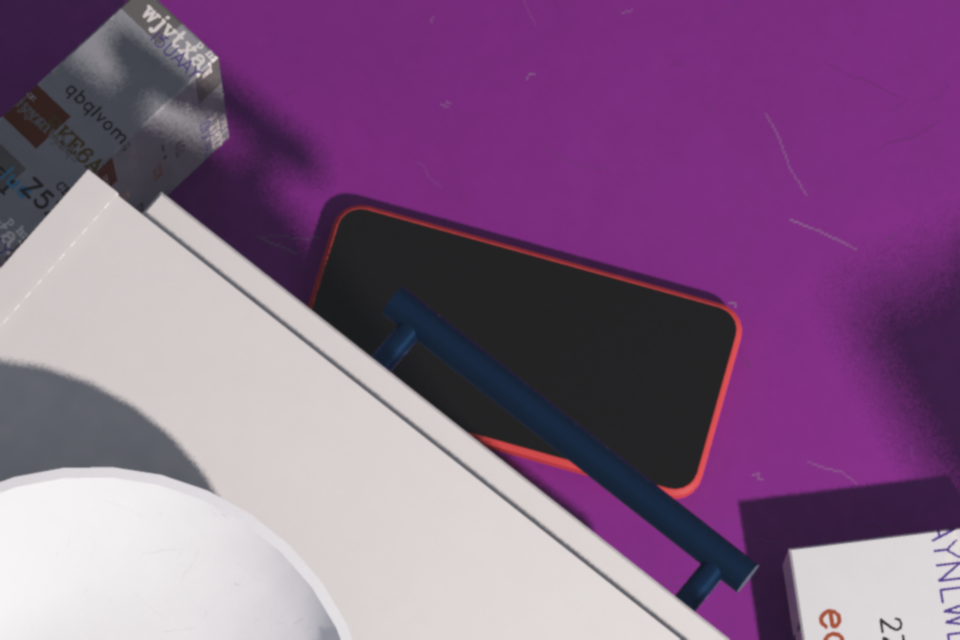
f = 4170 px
Check whether the distance from the camera to the phone at pixel [546, 333] is below 0.7 metres. Yes or no?
no
Quick one: depth of point [730, 130], in m? Roughly is fine.
~1.5 metres
What's the depth to point [45, 160], in m? Roughly is fine.
~1.4 metres
Let me know the depth of point [542, 531]. Answer in m. Roughly is fine.
~1.2 metres
Compared with point [35, 569], is point [382, 239] farther from the camera? Yes or no?
yes
Not the pixel distance, the real one: how far is point [45, 160] from point [542, 531], in m? Roughly is fine.
~0.3 metres
